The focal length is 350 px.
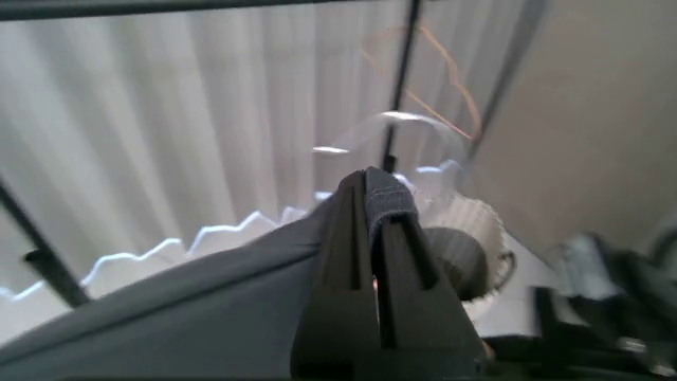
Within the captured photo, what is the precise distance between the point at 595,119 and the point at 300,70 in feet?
3.628

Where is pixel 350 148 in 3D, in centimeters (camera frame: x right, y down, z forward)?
(6.2, -20.9, 161.1)

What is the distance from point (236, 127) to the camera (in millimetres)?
1288

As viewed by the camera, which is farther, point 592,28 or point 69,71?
point 592,28

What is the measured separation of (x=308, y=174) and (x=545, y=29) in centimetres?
115.2

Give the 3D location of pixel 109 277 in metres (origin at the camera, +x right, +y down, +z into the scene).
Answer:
(-0.927, 0.343, 1.382)

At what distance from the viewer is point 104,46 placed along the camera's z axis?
0.934 m

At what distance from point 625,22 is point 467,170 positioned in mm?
897

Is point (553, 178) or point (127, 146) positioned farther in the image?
point (553, 178)

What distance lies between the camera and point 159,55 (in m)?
1.018

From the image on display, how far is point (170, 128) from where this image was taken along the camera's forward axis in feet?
3.892

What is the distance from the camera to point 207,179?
138.5cm

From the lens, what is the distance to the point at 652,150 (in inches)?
44.78

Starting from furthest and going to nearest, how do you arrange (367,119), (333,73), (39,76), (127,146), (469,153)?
1. (469,153)
2. (367,119)
3. (333,73)
4. (127,146)
5. (39,76)

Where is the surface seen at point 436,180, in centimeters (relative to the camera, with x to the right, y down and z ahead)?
(57.5, -7.5, 199.6)

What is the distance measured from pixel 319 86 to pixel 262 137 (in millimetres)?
297

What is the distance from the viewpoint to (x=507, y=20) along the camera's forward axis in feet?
4.936

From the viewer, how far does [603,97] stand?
1.230 m

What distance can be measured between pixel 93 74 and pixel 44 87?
4.88 inches

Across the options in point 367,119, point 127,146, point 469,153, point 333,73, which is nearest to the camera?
point 127,146

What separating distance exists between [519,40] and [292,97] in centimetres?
101.6

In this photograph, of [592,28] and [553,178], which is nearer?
[592,28]

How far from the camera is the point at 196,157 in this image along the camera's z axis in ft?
4.271
